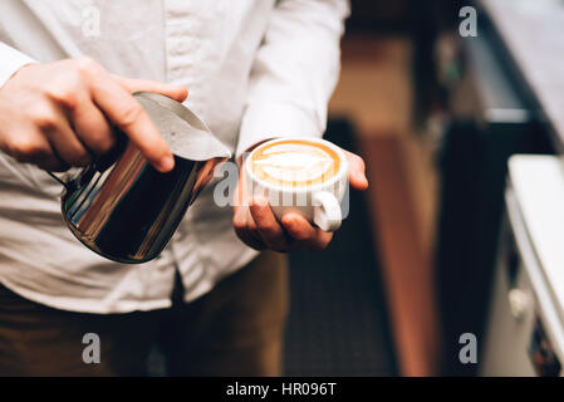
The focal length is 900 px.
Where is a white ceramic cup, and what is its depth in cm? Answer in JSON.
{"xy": [304, 196], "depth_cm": 72.7}
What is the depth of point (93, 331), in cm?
89.5
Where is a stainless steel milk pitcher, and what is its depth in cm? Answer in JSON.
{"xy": [140, 190], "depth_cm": 72.1}
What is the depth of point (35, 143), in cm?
65.8
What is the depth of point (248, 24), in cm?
84.5
